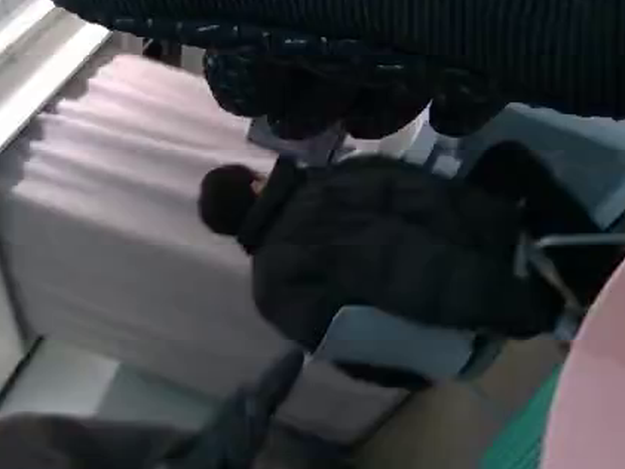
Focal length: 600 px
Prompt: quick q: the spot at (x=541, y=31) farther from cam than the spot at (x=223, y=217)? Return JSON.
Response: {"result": false}

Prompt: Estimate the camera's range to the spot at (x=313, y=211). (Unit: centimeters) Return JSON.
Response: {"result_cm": 125}

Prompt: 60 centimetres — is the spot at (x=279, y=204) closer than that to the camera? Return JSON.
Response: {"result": false}

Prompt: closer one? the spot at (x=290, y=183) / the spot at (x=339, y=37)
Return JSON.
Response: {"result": "spot at (x=339, y=37)"}

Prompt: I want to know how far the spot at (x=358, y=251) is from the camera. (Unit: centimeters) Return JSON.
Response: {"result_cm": 117}

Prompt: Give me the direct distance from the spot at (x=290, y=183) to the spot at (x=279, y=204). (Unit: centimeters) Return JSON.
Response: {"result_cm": 5}

